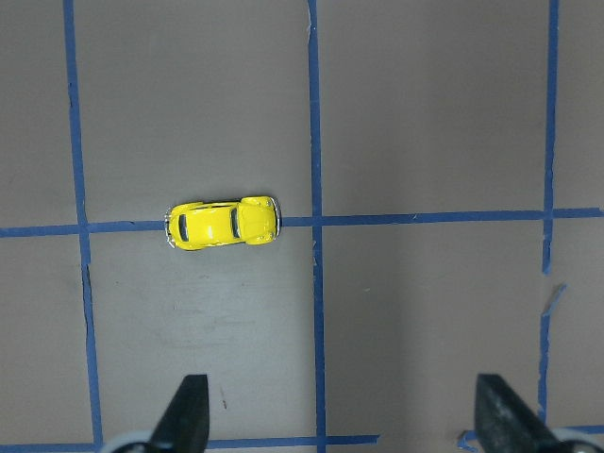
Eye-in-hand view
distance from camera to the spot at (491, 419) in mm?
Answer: about 132 mm
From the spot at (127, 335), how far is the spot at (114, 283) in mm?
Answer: about 58 mm
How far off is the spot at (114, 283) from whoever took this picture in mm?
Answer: about 460 mm
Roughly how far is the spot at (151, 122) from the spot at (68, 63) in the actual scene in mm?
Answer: about 100 mm
